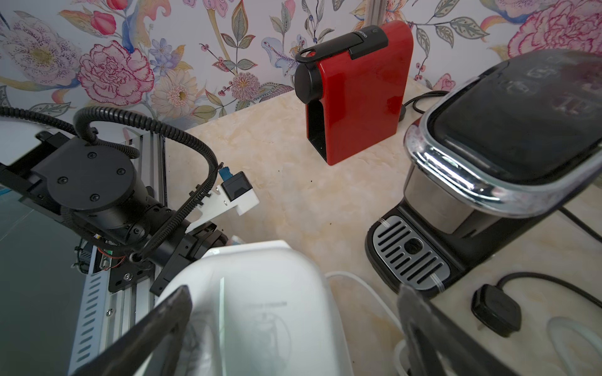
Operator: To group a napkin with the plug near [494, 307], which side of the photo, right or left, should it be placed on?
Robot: Right
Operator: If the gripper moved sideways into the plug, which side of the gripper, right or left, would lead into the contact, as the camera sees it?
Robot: Right
